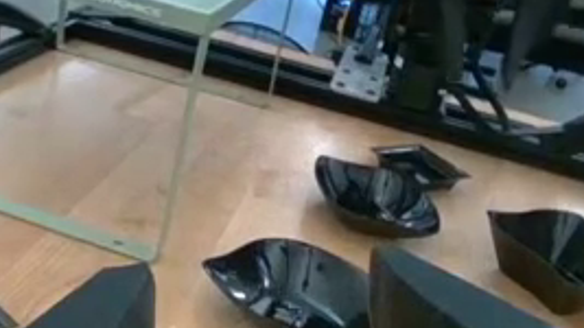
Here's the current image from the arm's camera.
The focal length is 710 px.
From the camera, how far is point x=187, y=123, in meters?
0.385

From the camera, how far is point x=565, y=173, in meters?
0.714

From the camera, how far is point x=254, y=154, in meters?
0.586

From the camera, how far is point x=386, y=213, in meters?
0.508

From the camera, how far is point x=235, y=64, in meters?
0.733

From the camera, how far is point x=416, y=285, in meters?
0.093

